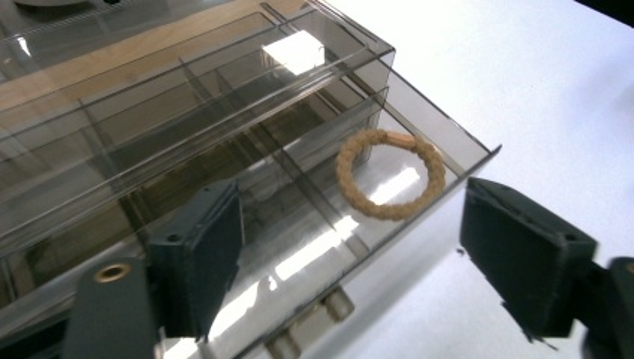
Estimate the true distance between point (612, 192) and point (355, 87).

22 centimeters

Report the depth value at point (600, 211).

24 centimeters

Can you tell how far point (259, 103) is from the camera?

15 centimeters

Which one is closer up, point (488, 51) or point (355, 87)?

point (355, 87)

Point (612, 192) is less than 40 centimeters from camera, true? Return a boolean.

true

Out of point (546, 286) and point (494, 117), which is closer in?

point (546, 286)

